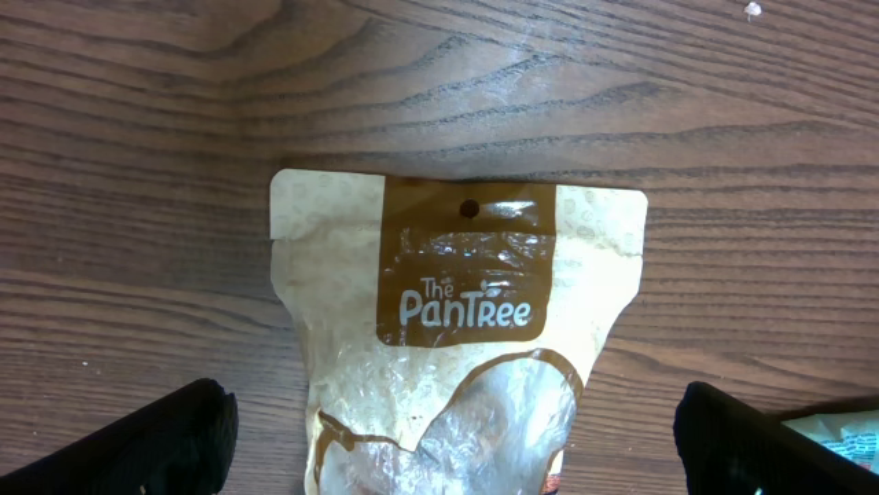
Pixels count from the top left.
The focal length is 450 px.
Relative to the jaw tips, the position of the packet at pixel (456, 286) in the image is higher.
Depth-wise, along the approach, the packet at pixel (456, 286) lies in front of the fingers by 7.8 cm.
